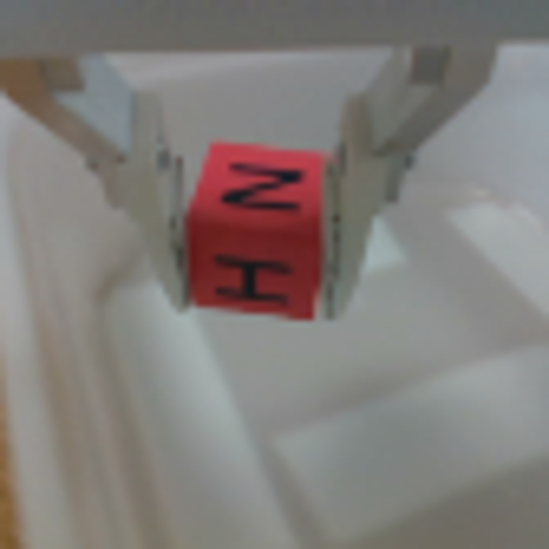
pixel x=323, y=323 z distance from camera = 32.1 cm
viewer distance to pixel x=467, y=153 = 39.0 cm
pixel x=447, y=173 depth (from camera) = 39.3 cm
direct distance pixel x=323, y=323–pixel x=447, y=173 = 13.2 cm
